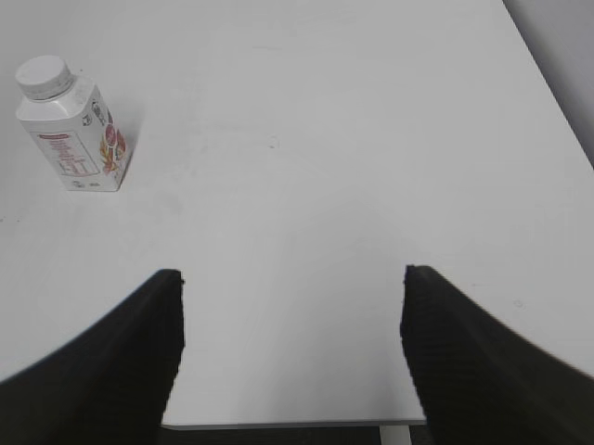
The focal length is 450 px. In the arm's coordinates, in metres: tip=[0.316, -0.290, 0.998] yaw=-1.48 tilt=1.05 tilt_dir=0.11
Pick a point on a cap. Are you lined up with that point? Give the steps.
Cap: at (42, 76)
Going straight down, the gripper lands: below the picture
Gap right in the picture ≈ -0.196 m
Gap up in the picture ≈ 0.247 m
Picture right, in the arm's axes = (cos(yaw), sin(yaw)) = (cos(-1.48), sin(-1.48)) = (0.091, -0.996)
Picture up, in the arm's axes = (-sin(yaw), cos(yaw)) = (0.996, 0.091)
Move = gap right × picture right + gap up × picture up = -0.196 × (0.091, -0.996) + 0.247 × (0.996, 0.091) = (0.228, 0.218) m
Goal = tip + move = (0.316, -0.290) + (0.228, 0.218) = (0.544, -0.072) m
Distance to move = √(0.228² + 0.218²) = 0.315 m
Lined up (within 0.02 m)? 0.315 ≥ 0.02, so no
